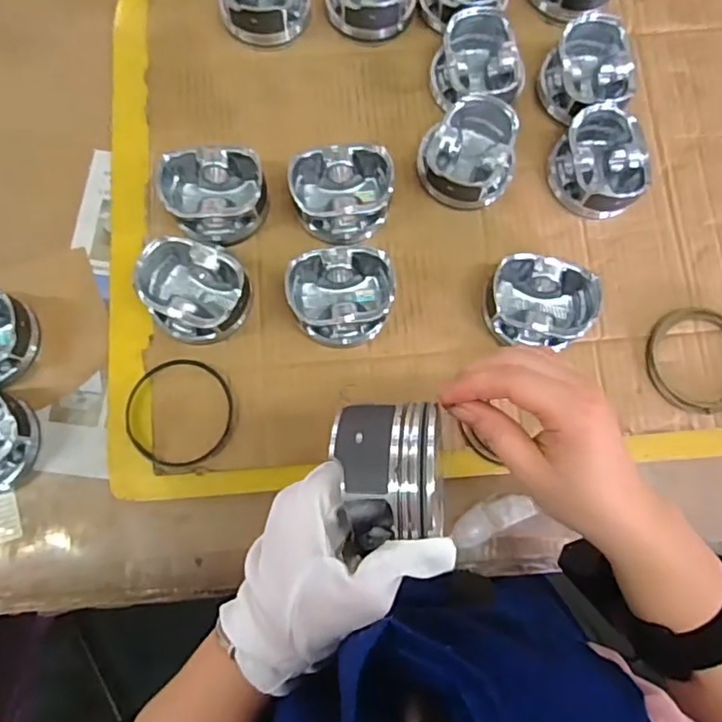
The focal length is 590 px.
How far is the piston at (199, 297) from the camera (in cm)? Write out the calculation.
Opposite edges: (135, 290), (251, 290)
Physical span ≈ 9.7 cm
Span in pixels = 251 − 135 = 116 px
Distance = focal length × physical span ÷ span in pixels = 590 × 9.7 ÷ 116 = 49.3 cm
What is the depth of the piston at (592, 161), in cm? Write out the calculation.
Opposite edges: (600, 103), (599, 220)
Physical span ≈ 10.3 cm
Span in pixels = √((600 − 599)² + (220 − 103)²) = 117 px
Distance = focal length × physical span ÷ span in pixels = 590 × 10.3 ÷ 117 = 51.9 cm
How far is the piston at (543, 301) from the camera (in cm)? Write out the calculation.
Opposite edges: (484, 301), (601, 301)
Physical span ≈ 9.8 cm
Span in pixels = 601 − 484 = 117 px
Distance = focal length × physical span ÷ span in pixels = 590 × 9.8 ÷ 117 = 49.4 cm
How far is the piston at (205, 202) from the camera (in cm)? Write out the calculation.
Opposite edges: (157, 194), (267, 194)
Physical span ≈ 9.5 cm
Span in pixels = 267 − 157 = 110 px
Distance = focal length × physical span ÷ span in pixels = 590 × 9.5 ÷ 110 = 51.0 cm
